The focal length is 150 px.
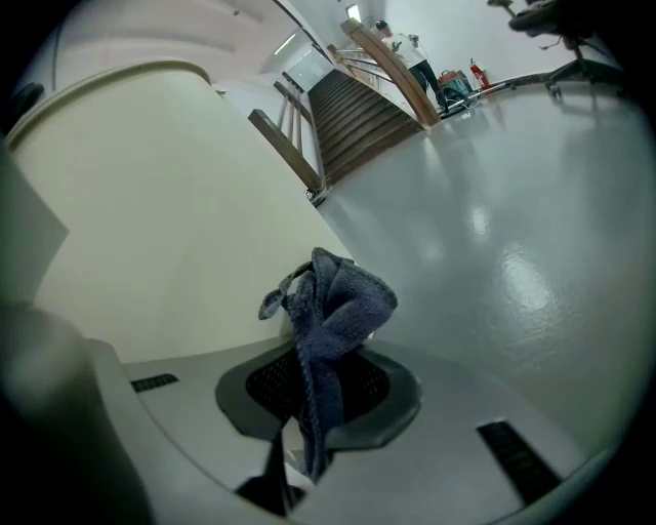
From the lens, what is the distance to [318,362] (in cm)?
8.1

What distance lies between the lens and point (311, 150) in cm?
206.4

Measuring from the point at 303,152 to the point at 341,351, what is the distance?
2346mm

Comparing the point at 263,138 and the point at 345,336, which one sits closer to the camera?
the point at 345,336

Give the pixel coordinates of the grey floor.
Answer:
[513,272]

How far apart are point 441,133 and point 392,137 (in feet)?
1.830

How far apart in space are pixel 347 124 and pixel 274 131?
3.498 feet

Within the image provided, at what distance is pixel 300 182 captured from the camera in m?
1.714

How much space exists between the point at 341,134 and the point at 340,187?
1.008 m

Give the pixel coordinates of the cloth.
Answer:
(333, 307)

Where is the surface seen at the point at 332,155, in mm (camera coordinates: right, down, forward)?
(98, -1345, 1804)

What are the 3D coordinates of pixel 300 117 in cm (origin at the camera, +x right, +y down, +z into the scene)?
(-47.2, -274.3, 237.7)

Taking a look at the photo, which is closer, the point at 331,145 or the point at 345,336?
the point at 345,336

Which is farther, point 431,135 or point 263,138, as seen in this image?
point 263,138

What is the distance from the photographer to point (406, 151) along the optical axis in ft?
3.331

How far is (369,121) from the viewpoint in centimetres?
150.3

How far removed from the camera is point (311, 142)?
221.2cm

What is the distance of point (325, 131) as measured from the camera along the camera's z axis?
2.089m

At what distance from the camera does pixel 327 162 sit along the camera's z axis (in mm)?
1836
